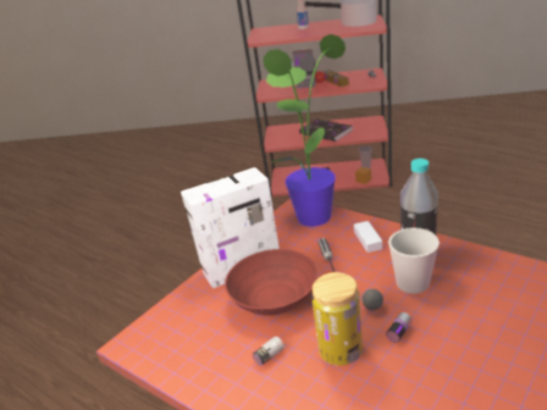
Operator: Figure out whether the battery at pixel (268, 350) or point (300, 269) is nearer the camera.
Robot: The battery at pixel (268, 350)
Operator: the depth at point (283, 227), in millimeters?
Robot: 1207 mm
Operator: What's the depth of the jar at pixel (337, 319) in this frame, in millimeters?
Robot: 771 mm
